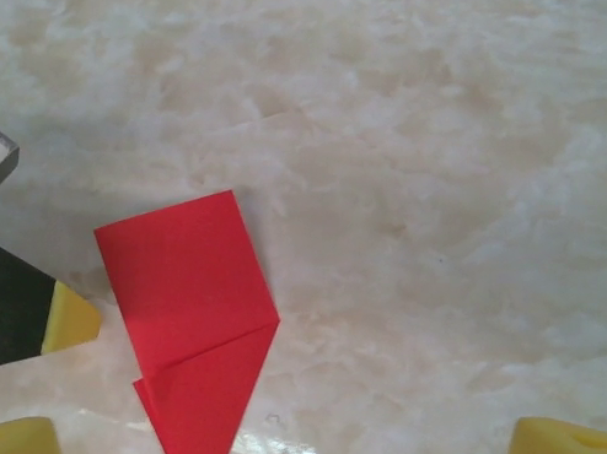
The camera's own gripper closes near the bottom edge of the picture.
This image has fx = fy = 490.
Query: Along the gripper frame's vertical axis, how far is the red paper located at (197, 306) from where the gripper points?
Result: down 3.7 inches
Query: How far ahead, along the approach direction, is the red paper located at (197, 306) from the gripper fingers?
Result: 8.1 inches
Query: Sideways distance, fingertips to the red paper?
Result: left 2.2 inches
